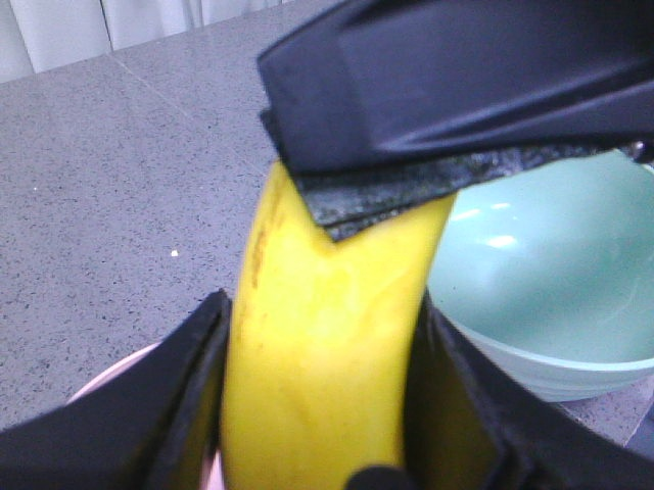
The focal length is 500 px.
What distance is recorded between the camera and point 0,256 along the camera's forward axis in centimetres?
36.6

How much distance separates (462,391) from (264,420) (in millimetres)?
37

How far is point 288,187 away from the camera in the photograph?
9.4 centimetres

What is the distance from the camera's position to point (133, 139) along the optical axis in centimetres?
47.9

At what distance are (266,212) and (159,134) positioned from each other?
42.5cm

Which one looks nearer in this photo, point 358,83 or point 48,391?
point 358,83

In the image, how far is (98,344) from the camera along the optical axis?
31.7cm

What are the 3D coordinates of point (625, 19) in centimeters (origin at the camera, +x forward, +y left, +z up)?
(7.2, -4.3, 2.9)

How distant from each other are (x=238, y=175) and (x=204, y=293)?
133mm

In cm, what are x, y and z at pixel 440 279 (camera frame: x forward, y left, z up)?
(34.7, -7.8, -3.9)

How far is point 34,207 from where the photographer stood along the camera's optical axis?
0.405 m

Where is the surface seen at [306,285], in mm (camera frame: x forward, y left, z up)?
(92, 4, -12)

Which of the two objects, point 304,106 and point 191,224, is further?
point 191,224

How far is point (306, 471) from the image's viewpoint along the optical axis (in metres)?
0.094

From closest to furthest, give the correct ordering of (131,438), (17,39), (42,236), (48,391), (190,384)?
(131,438)
(190,384)
(48,391)
(42,236)
(17,39)

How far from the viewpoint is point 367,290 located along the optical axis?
0.093 metres

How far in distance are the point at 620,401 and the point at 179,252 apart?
306 mm

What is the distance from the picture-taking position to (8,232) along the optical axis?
384mm

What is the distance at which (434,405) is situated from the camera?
0.093 meters

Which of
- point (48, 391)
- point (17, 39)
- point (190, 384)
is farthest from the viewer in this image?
point (17, 39)

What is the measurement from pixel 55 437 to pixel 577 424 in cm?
7.0

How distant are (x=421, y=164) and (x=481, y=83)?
0.016m
